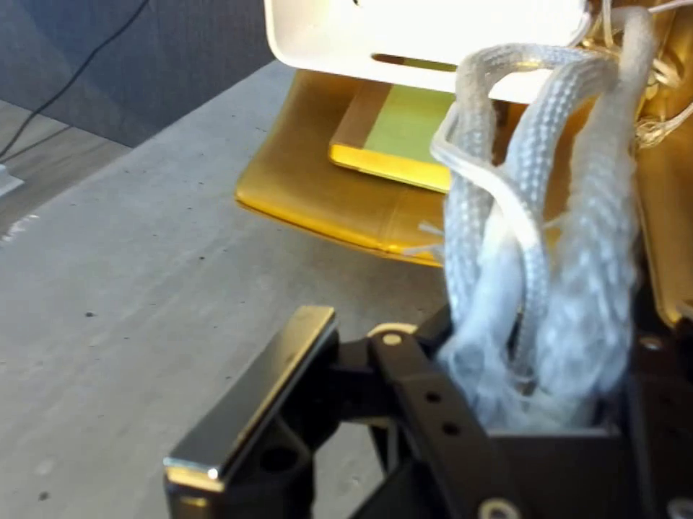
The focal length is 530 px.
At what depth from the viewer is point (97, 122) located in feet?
6.430

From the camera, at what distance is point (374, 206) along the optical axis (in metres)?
0.528

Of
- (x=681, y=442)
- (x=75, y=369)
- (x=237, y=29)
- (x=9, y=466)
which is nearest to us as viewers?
(x=681, y=442)

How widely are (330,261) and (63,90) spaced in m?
1.689

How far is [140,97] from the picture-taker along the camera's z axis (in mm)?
1822

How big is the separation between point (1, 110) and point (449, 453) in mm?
2398

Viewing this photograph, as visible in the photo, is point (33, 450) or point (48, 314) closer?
point (33, 450)

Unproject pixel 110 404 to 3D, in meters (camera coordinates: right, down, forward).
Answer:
(-0.221, 0.137, 0.513)

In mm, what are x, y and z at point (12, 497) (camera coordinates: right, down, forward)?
(-269, 193, 445)

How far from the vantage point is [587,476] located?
83 mm

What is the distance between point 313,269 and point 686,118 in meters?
0.462

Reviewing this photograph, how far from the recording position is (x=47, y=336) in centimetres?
56.4

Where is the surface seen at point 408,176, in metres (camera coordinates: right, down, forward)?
(0.062, -0.083, 0.527)

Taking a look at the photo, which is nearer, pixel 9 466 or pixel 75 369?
pixel 9 466

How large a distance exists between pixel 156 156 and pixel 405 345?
79.3cm

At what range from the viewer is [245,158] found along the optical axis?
0.862 m

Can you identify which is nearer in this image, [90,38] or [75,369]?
[75,369]

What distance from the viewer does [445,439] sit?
0.085 metres

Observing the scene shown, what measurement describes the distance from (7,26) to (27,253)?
1640 mm

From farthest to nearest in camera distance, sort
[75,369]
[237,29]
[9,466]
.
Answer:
[237,29] → [75,369] → [9,466]

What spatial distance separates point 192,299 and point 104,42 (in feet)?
4.853

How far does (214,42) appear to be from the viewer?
1.596m

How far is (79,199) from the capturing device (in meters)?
0.734
